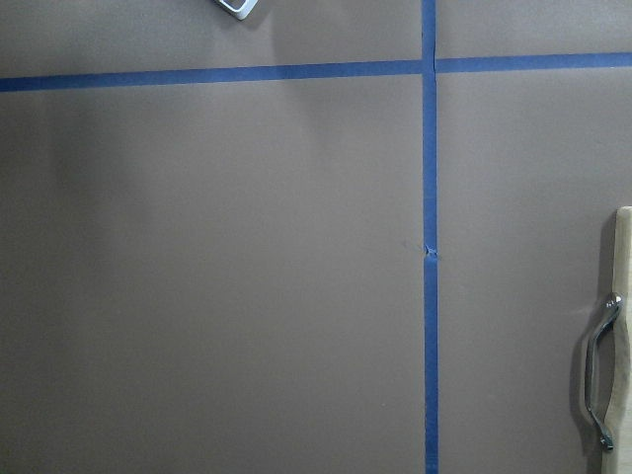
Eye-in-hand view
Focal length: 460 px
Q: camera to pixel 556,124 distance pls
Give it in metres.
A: 0.329 m
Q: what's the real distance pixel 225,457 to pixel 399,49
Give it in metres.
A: 0.337 m
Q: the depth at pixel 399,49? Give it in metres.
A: 0.329 m
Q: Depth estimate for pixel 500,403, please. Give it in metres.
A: 0.349 m
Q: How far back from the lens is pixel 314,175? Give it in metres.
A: 0.340 m
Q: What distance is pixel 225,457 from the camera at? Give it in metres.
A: 0.362 m
